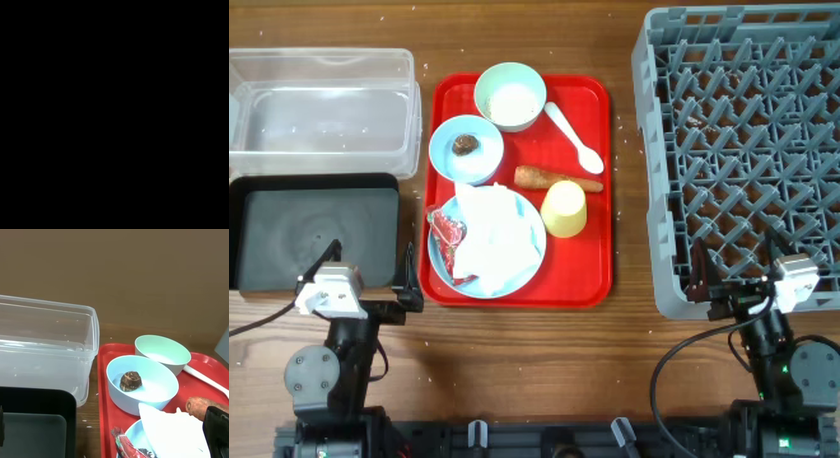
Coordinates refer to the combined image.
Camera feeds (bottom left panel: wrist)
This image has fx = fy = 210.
**Question:** fingertips to the empty bowl near (162, 353), forward component along the approach axis only (cm)? No need to be exact.
**Answer:** 35 centimetres.

**Question:** Looking at the gripper, is the empty bowl near (162, 353) off to its left or its right?
**Answer:** Right.

